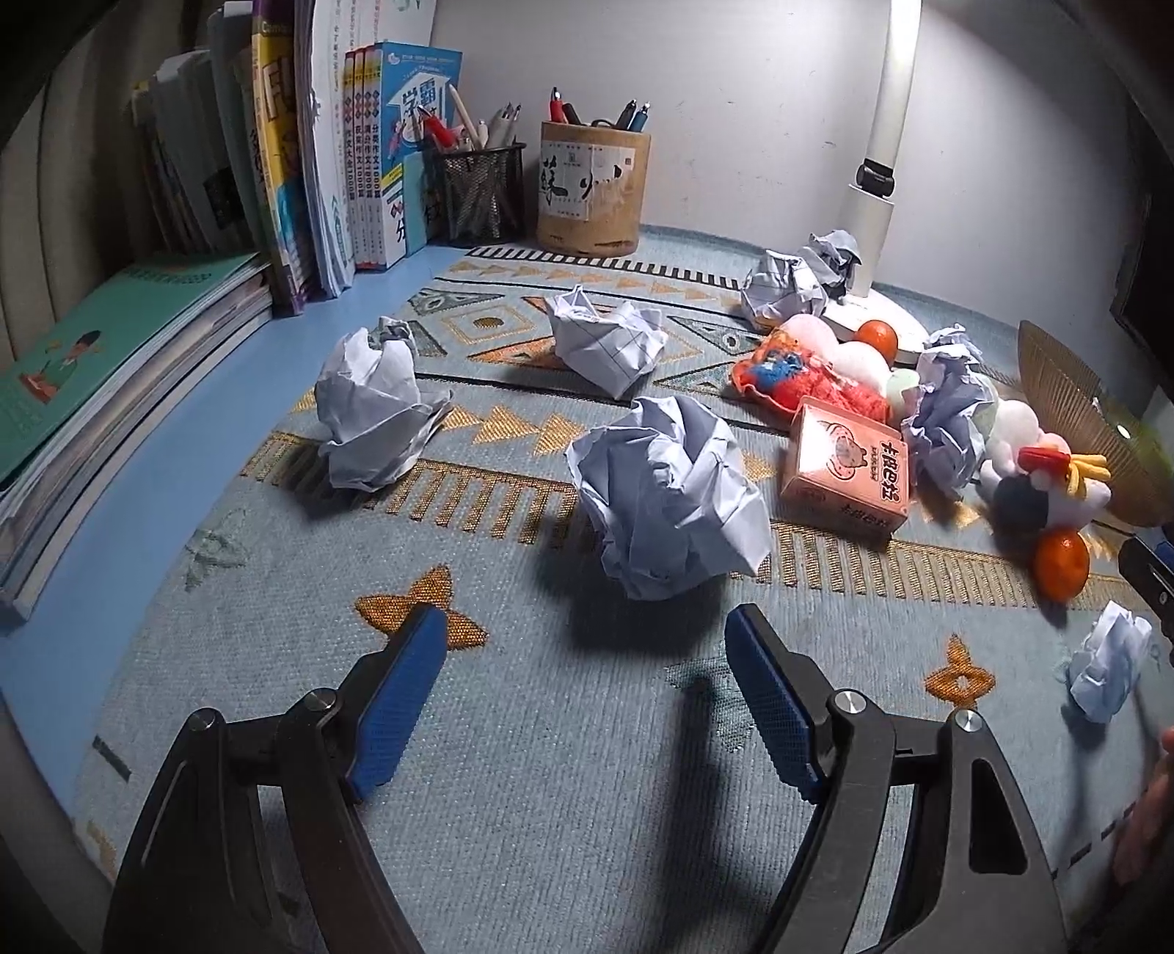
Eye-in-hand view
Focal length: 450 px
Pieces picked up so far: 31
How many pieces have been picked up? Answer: 31 pieces
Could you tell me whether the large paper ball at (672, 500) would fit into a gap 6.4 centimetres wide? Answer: Yes
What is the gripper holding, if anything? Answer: Nothing, it's open and empty
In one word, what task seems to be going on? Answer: Tidying
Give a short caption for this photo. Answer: Gripper over a cluttered desk
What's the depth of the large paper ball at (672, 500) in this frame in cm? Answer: 11.0
